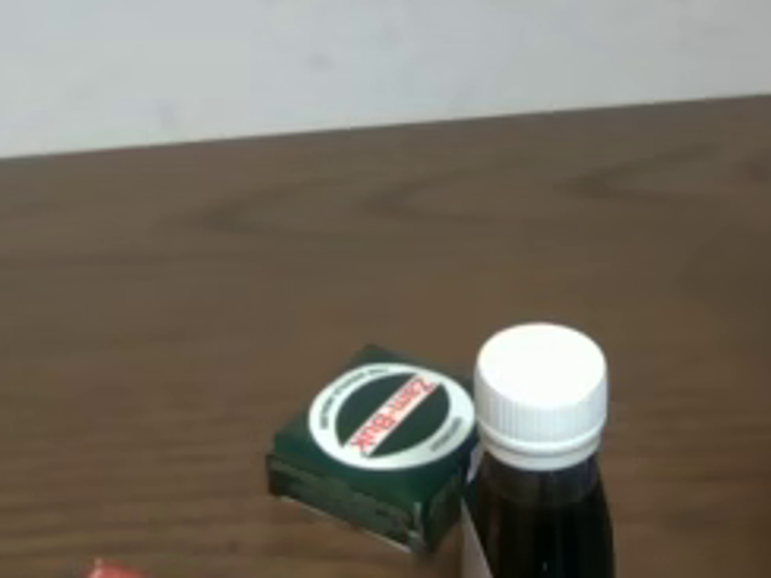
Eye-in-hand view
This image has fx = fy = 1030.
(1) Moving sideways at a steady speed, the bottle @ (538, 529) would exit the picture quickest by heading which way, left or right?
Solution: right
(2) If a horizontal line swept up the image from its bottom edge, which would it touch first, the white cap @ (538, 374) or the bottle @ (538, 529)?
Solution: the bottle
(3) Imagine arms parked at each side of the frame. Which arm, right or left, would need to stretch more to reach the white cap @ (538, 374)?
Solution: left
